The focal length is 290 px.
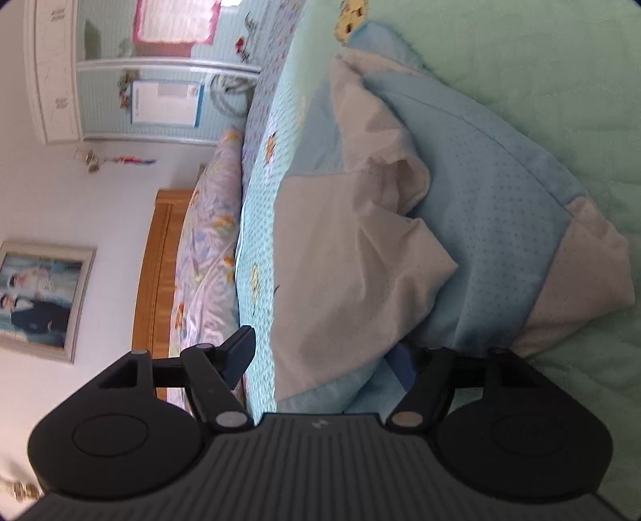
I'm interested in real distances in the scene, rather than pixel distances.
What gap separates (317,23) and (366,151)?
0.389m

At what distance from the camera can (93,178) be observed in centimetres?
178.7

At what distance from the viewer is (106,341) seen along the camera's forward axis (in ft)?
4.288

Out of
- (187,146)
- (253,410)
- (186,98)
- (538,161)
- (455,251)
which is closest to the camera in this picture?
(538,161)

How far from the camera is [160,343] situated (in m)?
1.285

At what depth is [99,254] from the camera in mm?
1536

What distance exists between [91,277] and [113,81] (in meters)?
1.570

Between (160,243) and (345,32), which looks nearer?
(345,32)

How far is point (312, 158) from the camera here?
0.192m

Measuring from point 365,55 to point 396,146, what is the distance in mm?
115

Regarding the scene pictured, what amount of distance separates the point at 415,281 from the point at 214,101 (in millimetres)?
2527

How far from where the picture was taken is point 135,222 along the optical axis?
5.778 feet

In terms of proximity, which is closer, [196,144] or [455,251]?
[455,251]

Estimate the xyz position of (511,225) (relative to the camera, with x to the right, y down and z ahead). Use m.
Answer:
(0.061, -0.011, 0.081)

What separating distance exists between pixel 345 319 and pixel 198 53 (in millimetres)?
2394

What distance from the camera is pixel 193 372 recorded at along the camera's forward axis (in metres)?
0.073

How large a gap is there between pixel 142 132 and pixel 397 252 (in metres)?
2.826

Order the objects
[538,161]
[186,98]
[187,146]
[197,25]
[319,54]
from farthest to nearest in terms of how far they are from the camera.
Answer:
[187,146], [186,98], [197,25], [319,54], [538,161]

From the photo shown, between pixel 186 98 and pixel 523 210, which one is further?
pixel 186 98

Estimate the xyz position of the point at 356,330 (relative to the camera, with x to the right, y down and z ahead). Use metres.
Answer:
(0.015, 0.029, 0.123)

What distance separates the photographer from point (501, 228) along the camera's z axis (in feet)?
0.272

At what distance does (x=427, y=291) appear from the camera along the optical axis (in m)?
0.106

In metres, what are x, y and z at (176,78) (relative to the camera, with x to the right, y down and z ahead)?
(-1.133, -1.421, 1.808)
